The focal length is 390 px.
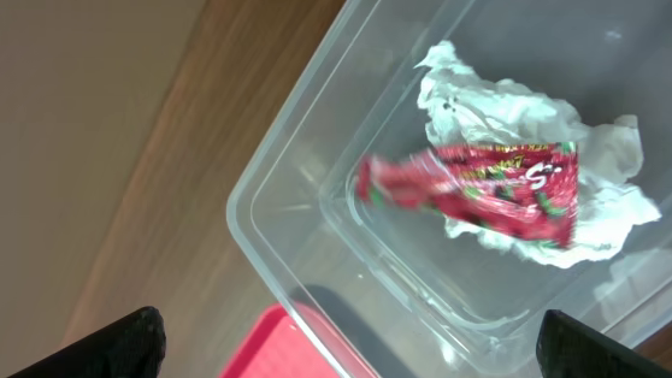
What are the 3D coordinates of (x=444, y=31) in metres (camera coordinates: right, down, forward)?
(0.075, -0.108, 0.263)

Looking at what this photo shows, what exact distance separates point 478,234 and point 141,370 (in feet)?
0.640

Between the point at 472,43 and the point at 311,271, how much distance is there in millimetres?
217

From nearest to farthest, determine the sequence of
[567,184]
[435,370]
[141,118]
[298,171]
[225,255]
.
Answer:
[567,184], [298,171], [435,370], [225,255], [141,118]

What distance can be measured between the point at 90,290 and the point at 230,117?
0.331m

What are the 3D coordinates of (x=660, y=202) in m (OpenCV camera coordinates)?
(0.181, 0.008, 0.209)

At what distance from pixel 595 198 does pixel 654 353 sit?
108 millimetres

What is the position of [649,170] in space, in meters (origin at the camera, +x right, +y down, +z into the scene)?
(0.176, -0.010, 0.211)

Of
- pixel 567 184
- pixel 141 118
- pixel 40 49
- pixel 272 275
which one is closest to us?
pixel 567 184

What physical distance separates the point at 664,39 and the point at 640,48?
0.011 m

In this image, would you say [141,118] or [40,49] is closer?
[40,49]

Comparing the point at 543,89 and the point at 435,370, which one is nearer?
the point at 543,89

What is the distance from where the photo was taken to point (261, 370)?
0.367 meters

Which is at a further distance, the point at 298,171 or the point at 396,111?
the point at 396,111

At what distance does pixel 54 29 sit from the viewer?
1.010 ft

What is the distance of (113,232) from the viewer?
1.606ft

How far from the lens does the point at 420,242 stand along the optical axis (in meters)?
0.280

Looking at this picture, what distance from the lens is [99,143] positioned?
403 millimetres

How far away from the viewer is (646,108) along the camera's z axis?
21.1cm

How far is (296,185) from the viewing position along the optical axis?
269 millimetres

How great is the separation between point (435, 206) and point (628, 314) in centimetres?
13.2

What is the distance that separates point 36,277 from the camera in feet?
1.525

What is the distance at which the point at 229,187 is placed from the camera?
0.384 meters
